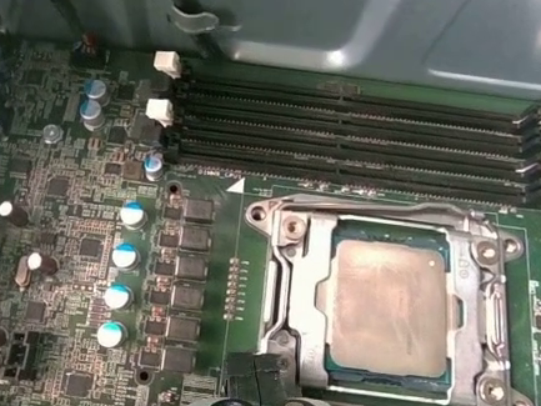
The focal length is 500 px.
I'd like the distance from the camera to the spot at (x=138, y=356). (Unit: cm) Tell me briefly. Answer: Relative to the camera, the spot at (x=138, y=356) sits at a depth of 17 cm.
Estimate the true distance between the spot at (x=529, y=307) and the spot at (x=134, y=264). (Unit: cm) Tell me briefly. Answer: distance from the spot at (x=529, y=307) to the spot at (x=134, y=264) is roughly 14 cm
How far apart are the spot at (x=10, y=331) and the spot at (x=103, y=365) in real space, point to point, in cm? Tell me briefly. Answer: From the spot at (x=10, y=331) to the spot at (x=103, y=365) it is 3 cm.
